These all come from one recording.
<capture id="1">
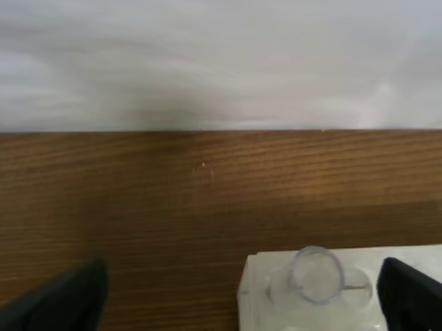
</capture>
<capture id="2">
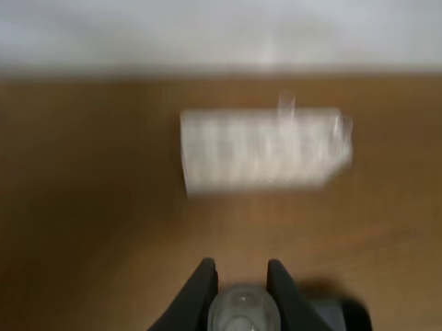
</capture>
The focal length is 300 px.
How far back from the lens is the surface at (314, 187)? 0.389 meters
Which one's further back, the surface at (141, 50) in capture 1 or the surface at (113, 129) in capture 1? The surface at (113, 129) in capture 1
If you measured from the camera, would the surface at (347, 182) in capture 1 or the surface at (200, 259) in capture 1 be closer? The surface at (200, 259) in capture 1
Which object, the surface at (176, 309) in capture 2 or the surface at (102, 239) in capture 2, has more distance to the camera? The surface at (102, 239) in capture 2
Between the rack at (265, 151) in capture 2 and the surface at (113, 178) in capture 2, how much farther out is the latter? 0.066 meters
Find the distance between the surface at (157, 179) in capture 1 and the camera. 0.257 meters
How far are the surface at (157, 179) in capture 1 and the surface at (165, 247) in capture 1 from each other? 0.060 meters
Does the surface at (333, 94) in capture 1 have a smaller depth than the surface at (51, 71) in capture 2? Yes
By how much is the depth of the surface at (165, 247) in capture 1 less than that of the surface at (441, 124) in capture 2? 0.220 meters
